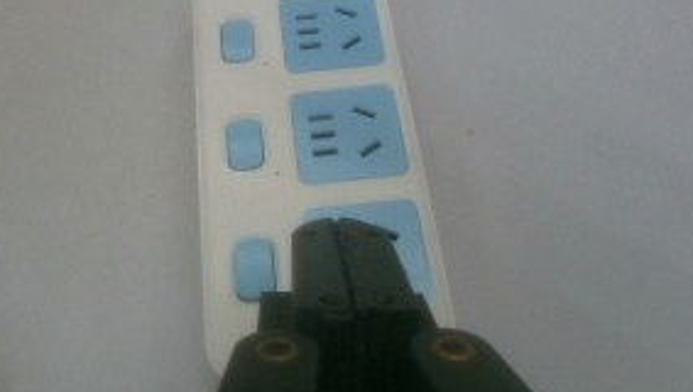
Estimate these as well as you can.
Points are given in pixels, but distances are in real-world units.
### If I drew a straight line from point (79, 246) to point (121, 373), how long would it be? Don't use digits.
Five centimetres

### distance camera point (138, 67)
Don't use digits.
Twenty-one centimetres

### Pick the farther one: point (618, 1) or point (211, 385).
Point (618, 1)

### For this photo, is point (544, 165) or point (121, 373) closer to the camera?
Point (121, 373)

### From where this photo was taken, how far away is point (79, 246)? Don't use digits.
Eighteen centimetres

### Taking depth into account, what's the distance between point (544, 165) and point (138, 67)? Don't use digits.
Sixteen centimetres

### From where this photo was taken, how far away is point (427, 339)? Don't use digits.
Seven centimetres

### Based on this photo, what's the distance between point (211, 385) and point (618, 1)? Don't use digits.
Twenty-two centimetres

